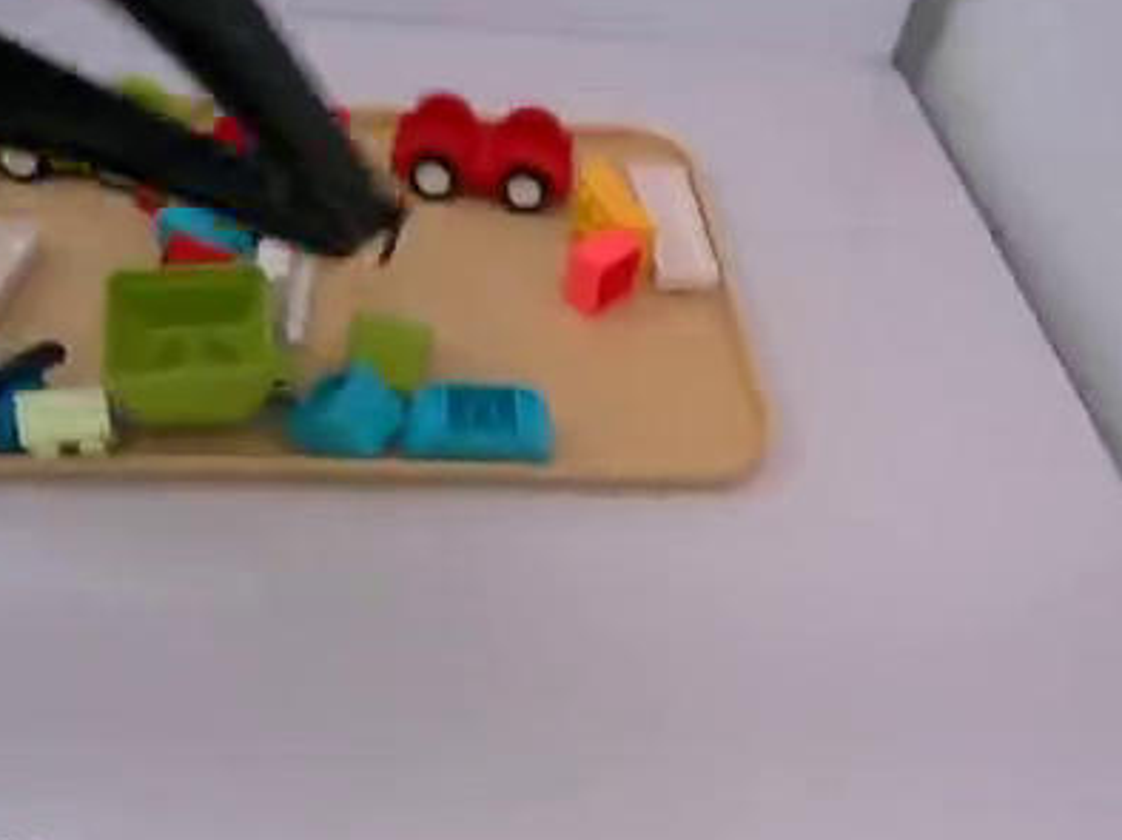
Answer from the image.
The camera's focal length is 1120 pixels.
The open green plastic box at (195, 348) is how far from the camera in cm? 46.9
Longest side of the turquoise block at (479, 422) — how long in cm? 6.0
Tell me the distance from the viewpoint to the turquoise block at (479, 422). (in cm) 46.3
